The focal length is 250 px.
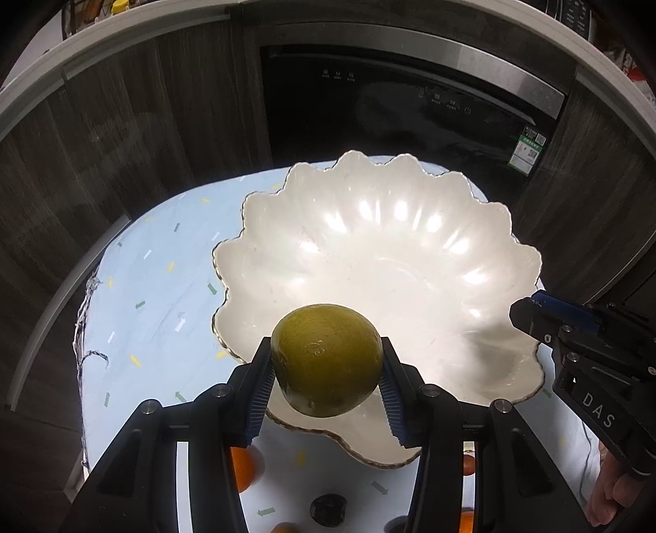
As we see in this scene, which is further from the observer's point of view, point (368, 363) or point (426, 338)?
point (426, 338)

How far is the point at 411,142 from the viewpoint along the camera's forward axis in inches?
15.73

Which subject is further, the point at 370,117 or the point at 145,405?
the point at 370,117

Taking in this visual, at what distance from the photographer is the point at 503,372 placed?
155mm

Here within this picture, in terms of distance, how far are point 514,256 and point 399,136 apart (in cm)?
32.5

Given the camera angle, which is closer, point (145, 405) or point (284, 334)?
point (145, 405)

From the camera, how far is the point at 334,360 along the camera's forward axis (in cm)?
8.2

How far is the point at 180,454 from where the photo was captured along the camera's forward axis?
0.490 ft

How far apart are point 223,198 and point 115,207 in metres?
0.271

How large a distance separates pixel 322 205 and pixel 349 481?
256 mm

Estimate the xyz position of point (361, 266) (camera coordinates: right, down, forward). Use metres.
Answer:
(0.037, -0.014, 0.246)

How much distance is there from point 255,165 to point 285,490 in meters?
0.717

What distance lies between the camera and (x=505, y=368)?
15.7cm

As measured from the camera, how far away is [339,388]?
0.267 ft

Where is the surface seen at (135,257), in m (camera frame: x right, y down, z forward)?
(-0.238, -0.029, 0.255)

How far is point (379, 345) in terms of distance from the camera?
0.312ft

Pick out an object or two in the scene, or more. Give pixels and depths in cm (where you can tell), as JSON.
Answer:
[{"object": "black appliance door", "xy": [410, 107], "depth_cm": 34.5}, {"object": "pale blue cloth", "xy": [156, 287], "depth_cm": 23.5}, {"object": "dark berry", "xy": [328, 510]}, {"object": "bowl", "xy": [410, 262], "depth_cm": 24.8}, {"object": "yellow-green citrus", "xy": [326, 360], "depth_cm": 8.2}]

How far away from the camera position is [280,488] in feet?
0.472
